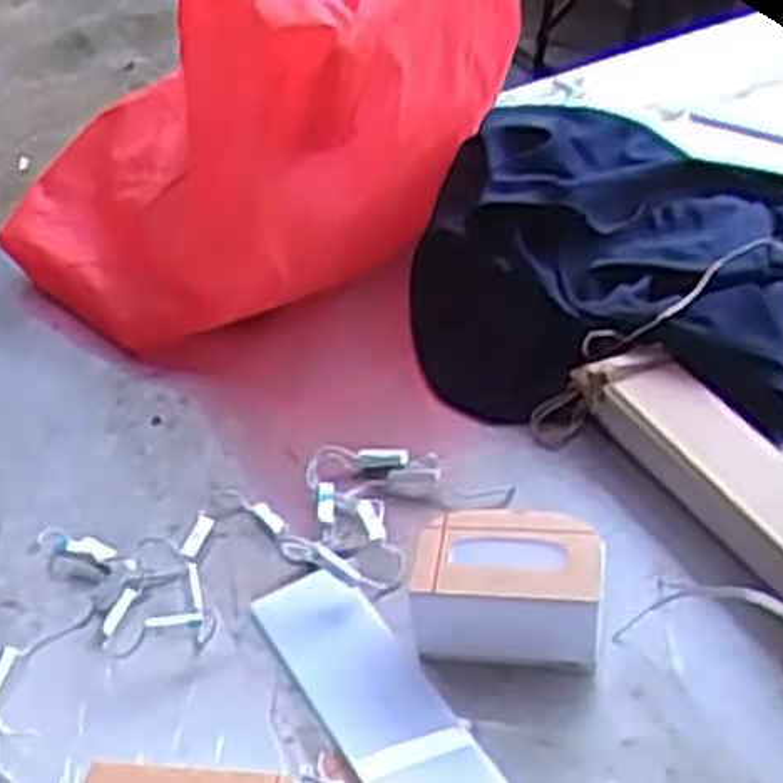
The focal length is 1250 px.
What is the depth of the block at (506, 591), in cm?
56.3
